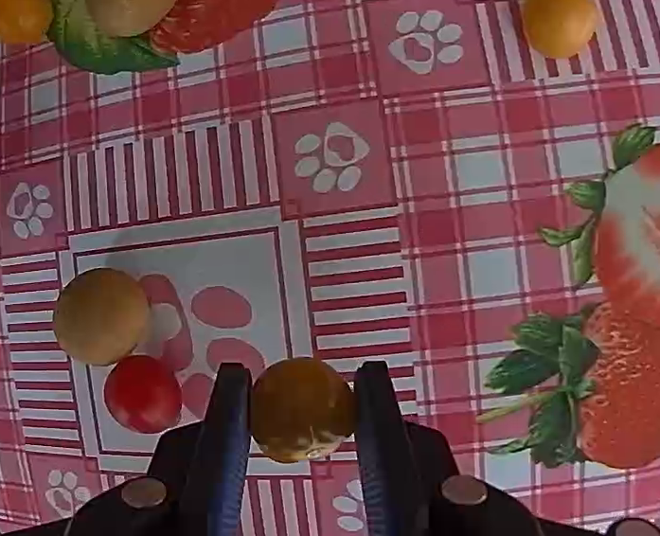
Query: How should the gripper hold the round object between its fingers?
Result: Hold it with gentle, even pressure so it neither slips out nor gets squashed.
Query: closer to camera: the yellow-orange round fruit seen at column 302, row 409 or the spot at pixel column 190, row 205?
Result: The yellow-orange round fruit seen at column 302, row 409 is closer.
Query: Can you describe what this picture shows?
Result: A two-fingered gripper holds a round orange-brown object above a pink and white patterned cloth with strawberry prints, with a few other round items lying around.
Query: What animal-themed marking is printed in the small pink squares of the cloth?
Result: White paw prints
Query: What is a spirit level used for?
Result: It is used to check whether a surface is perfectly horizontal or vertical.
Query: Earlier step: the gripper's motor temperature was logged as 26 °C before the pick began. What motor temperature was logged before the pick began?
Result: 26 °C
